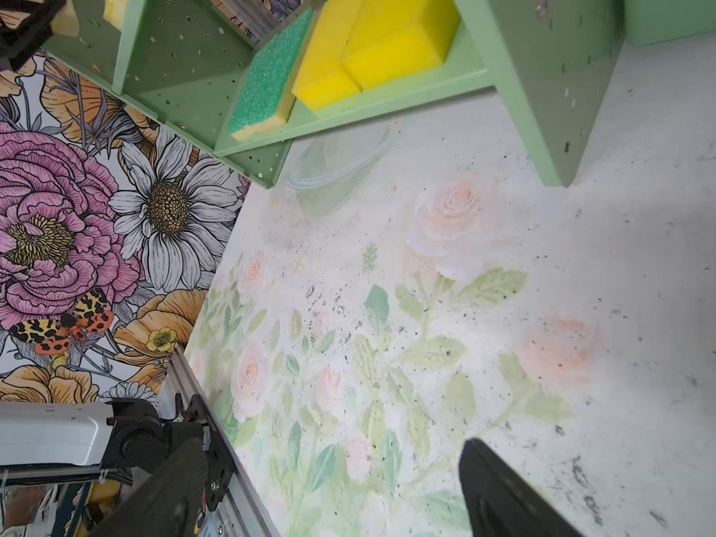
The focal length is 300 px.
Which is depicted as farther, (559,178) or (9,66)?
(9,66)

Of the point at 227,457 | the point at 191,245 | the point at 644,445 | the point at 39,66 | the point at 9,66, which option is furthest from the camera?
the point at 191,245

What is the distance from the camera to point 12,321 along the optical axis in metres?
0.502

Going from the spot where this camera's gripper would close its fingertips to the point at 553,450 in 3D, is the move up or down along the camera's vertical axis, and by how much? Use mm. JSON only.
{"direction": "down", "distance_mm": 54}

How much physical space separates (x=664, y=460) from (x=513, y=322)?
9.9 centimetres

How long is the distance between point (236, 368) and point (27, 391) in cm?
45.9

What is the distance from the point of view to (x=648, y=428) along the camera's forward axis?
0.177m

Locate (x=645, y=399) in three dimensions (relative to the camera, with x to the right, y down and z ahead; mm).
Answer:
(162, 70, 182)

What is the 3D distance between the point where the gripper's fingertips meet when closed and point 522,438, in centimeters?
17.8

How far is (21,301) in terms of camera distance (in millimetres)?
507

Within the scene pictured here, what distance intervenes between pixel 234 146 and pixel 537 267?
41.5 cm

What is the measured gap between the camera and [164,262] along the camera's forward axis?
655 millimetres

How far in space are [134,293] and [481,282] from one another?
70.1 centimetres

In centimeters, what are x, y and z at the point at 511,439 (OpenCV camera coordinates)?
(10.6, 11.2, 21.4)

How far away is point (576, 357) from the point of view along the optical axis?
0.681 ft

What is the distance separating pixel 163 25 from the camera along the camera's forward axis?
448mm

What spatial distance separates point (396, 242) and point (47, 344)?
2.321 ft

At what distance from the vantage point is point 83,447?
0.317 meters

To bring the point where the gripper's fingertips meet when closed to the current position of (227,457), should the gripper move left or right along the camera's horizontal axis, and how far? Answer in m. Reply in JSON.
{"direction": "left", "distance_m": 0.182}

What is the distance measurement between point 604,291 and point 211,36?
0.619m

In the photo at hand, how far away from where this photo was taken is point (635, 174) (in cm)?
22.3

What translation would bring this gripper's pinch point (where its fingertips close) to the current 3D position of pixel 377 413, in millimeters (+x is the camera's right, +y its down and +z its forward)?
(27, 76, 195)

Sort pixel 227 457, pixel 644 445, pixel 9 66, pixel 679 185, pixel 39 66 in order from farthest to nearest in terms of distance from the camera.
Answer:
pixel 39 66, pixel 227 457, pixel 9 66, pixel 679 185, pixel 644 445

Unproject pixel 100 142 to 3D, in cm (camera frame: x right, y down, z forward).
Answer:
(-49.7, -22.6, 55.0)

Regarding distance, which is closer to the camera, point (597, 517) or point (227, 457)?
point (597, 517)

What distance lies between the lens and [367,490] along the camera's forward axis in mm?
266

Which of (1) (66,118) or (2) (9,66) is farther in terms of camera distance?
(1) (66,118)
